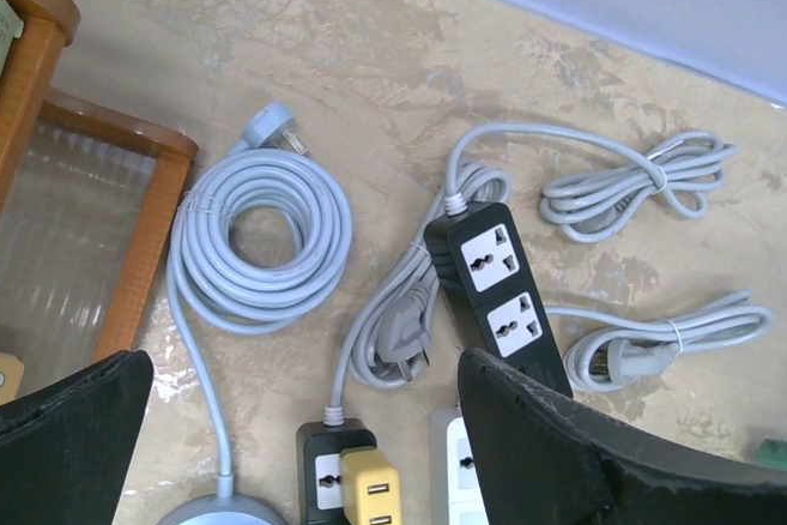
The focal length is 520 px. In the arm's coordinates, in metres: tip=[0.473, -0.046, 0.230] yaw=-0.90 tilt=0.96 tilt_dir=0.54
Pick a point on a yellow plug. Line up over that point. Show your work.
Yellow plug: at (371, 494)
Spot straight below the gripper: (256, 346)
Offset right in the picture ≈ 0.060 m
Offset up in the picture ≈ -0.080 m
Picture right, in the arm's axes = (cos(yaw), sin(yaw)) = (cos(-0.90), sin(-0.90)) = (0.622, -0.783)
Picture up, in the arm's axes = (-sin(yaw), cos(yaw)) = (0.783, 0.622)
Move = offset right × picture right + offset up × picture up = 0.060 × (0.622, -0.783) + (-0.080) × (0.783, 0.622) = (-0.025, -0.097) m
Goal = tip + move = (0.473, -0.046) + (-0.025, -0.097) = (0.448, -0.143) m
Length of the move = √((-0.025)² + (-0.097)²) = 0.100 m
Lined up to begin with (within 0.02 m)? 0.100 ≥ 0.02, so no
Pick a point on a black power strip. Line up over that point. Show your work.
Black power strip: at (474, 245)
Spot straight below the gripper: (256, 346)
Offset right in the picture ≈ 0.129 m
Offset up in the picture ≈ 0.065 m
Picture right, in the arm's axes = (cos(yaw), sin(yaw)) = (cos(-0.90), sin(-0.90)) = (0.622, -0.783)
Picture up, in the arm's axes = (-sin(yaw), cos(yaw)) = (0.783, 0.622)
Move = offset right × picture right + offset up × picture up = 0.129 × (0.622, -0.783) + 0.065 × (0.783, 0.622) = (0.131, -0.061) m
Goal = tip + move = (0.473, -0.046) + (0.131, -0.061) = (0.604, -0.107) m
Length of the move = √(0.131² + (-0.061)²) = 0.145 m
Lined up to begin with (within 0.02 m)? 0.145 ≥ 0.02, so no
